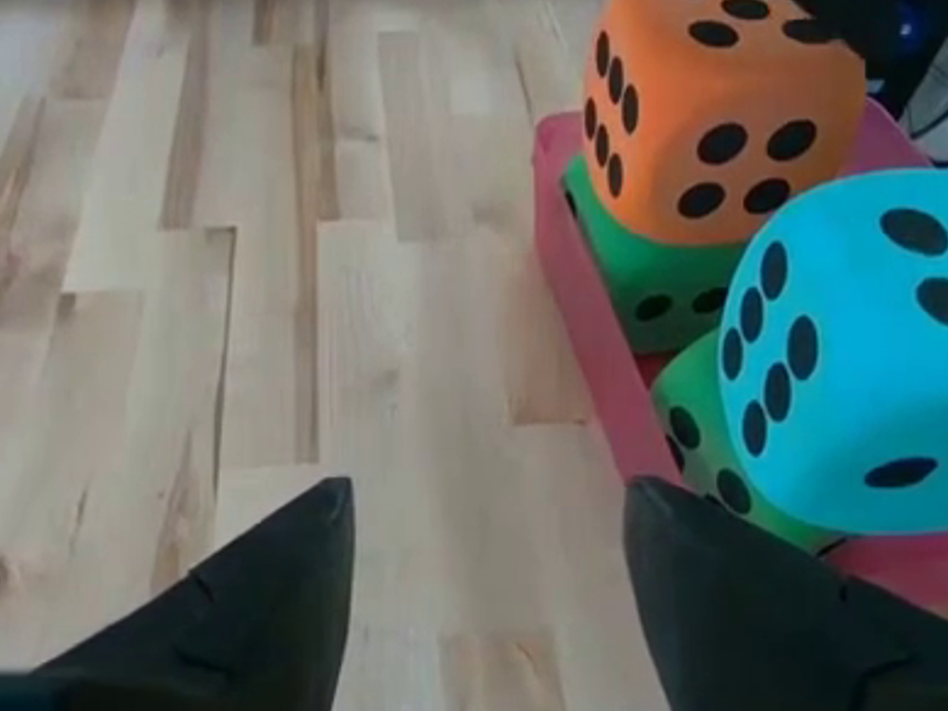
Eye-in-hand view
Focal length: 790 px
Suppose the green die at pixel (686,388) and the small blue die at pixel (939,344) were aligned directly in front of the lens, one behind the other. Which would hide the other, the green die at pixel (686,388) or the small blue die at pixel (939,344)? The small blue die
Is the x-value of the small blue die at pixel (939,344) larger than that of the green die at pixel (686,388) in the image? Yes
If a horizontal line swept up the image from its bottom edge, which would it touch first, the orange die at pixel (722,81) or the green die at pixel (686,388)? The green die
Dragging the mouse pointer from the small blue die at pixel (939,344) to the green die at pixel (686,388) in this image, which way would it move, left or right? Left
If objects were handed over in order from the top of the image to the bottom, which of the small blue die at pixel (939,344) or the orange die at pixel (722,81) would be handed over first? The orange die
